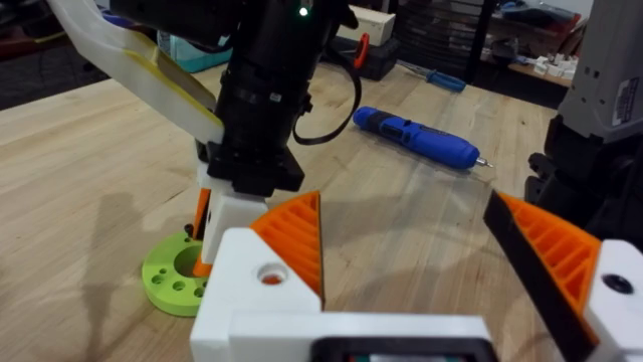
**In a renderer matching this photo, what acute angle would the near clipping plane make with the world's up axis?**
~34 degrees.

